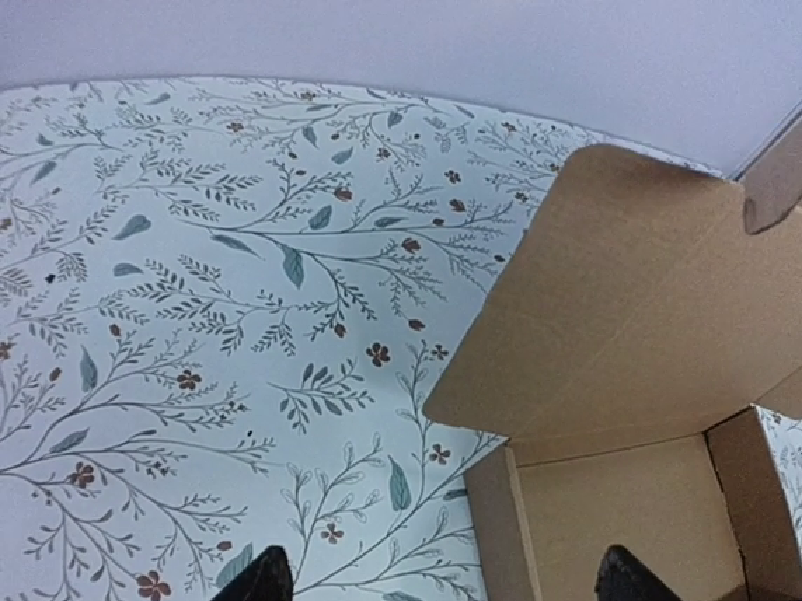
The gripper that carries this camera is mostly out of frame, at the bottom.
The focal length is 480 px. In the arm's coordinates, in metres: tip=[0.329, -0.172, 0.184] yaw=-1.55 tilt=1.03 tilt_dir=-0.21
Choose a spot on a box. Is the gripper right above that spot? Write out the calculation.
Box: pixel (668, 297)
Going straight down, the gripper lands at: (328, 583)
Offset right in the picture: about 0.099 m
Offset up in the picture: about 0.103 m
Picture right, in the arm's axes = (cos(yaw), sin(yaw)) = (cos(-1.55), sin(-1.55)) = (0.021, -1.000)
Picture up, in the arm's axes = (-sin(yaw), cos(yaw)) = (1.000, 0.021)
Move = offset right * picture right + offset up * picture up = 0.099 * (0.021, -1.000) + 0.103 * (1.000, 0.021) = (0.105, -0.097) m
Goal = tip + move = (0.329, -0.172) + (0.105, -0.097) = (0.434, -0.269) m
Length of the move = sqrt(0.105^2 + (-0.097)^2) = 0.143 m
Lined up (within 0.02 m)? 0.143 >= 0.02, so no
